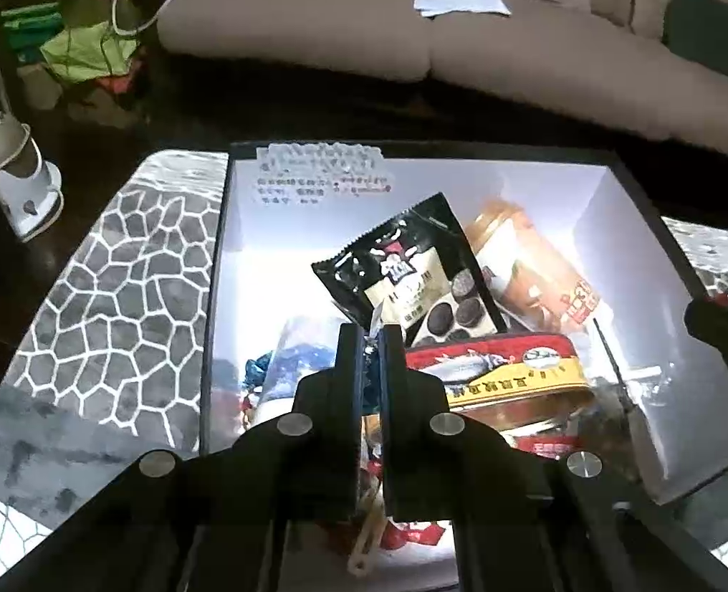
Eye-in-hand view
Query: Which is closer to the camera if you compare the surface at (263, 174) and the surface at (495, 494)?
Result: The surface at (495, 494)
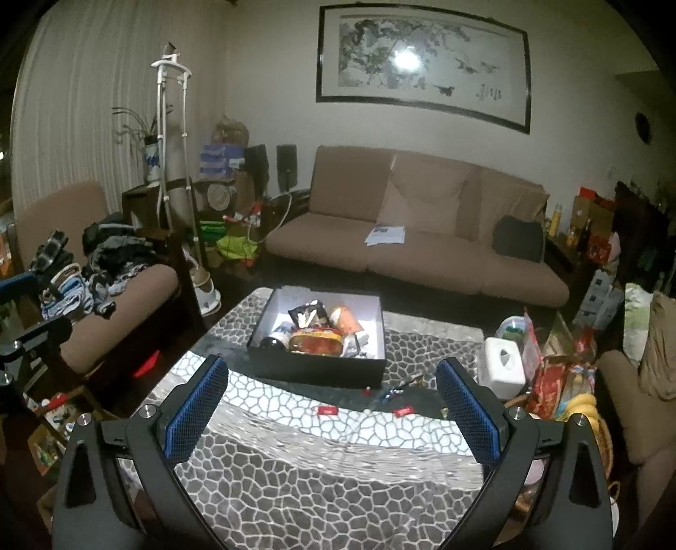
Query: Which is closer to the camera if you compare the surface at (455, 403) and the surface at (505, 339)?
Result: The surface at (455, 403)
